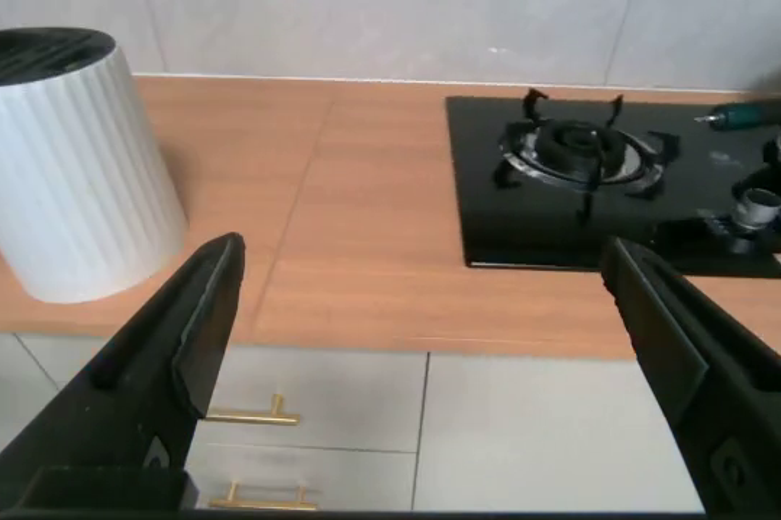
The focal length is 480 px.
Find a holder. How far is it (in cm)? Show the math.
Position in the image: (58, 160)
Edge pixels: (2, 31), (103, 295)
Span in pixels = √((103 − 2)² + (295 − 31)²) = 283 px
True span ≈ 23.3 cm
Depth = focal length × true span / span in pixels = 480 × 23.3 / 283 = 39.5 cm
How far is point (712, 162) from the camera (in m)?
0.616
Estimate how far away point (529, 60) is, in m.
0.803
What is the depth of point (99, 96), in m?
0.372
